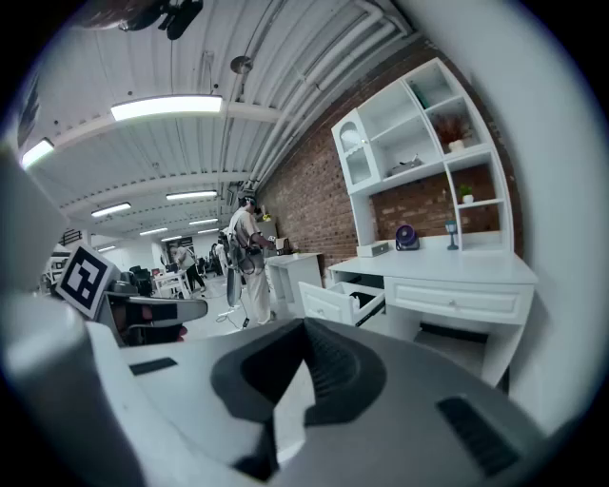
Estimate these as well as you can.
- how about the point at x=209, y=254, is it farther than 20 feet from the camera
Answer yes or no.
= no
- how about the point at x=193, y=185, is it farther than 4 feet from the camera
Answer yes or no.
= yes
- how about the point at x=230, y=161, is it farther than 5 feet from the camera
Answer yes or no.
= yes
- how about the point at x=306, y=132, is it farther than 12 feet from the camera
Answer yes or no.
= no
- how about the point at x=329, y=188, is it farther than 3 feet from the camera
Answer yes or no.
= yes
